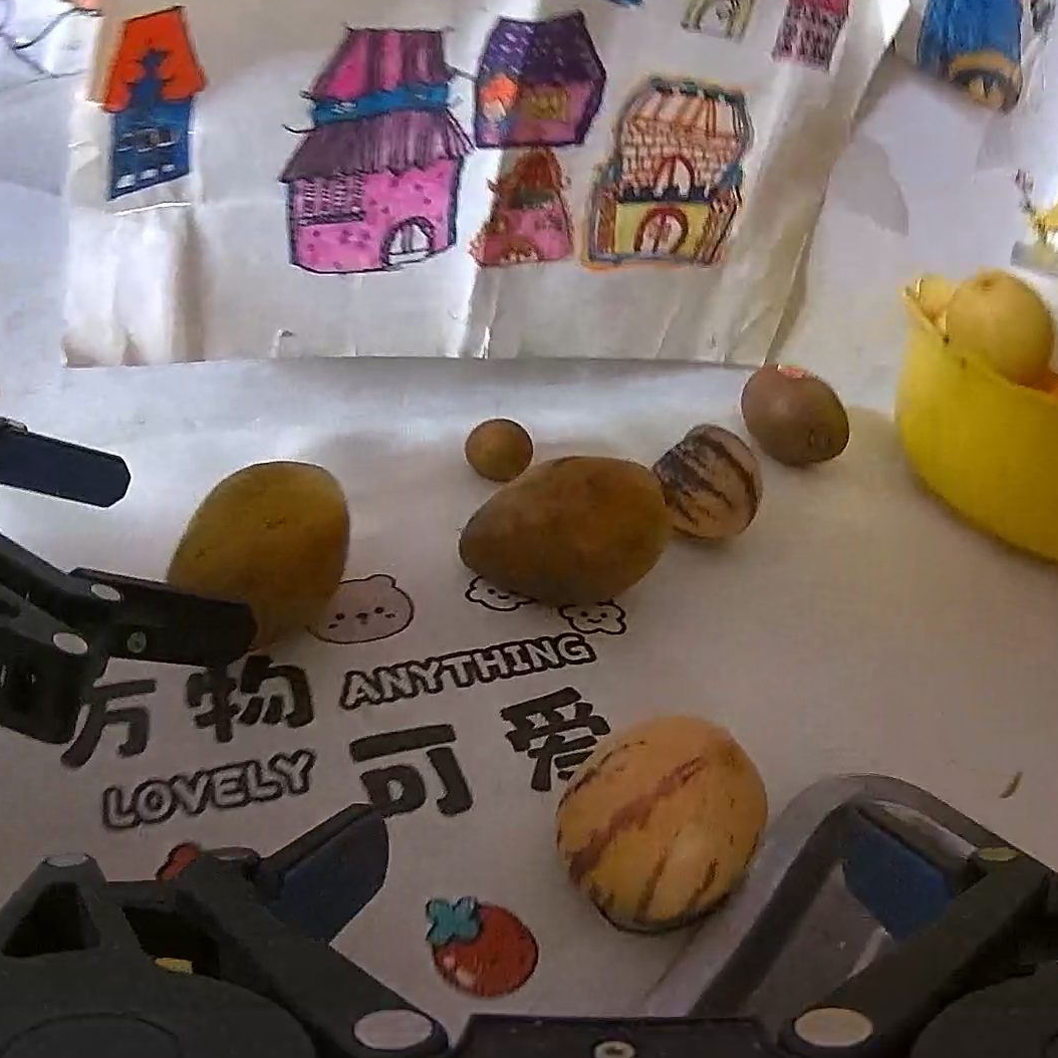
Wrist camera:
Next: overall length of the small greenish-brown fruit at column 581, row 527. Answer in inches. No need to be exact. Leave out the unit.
3
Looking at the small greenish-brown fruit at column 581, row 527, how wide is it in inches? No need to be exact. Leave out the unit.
2
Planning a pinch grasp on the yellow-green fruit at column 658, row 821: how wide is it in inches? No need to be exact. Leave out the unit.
2
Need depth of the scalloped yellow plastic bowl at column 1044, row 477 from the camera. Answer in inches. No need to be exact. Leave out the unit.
13
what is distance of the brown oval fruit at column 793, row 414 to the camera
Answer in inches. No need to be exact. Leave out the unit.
14
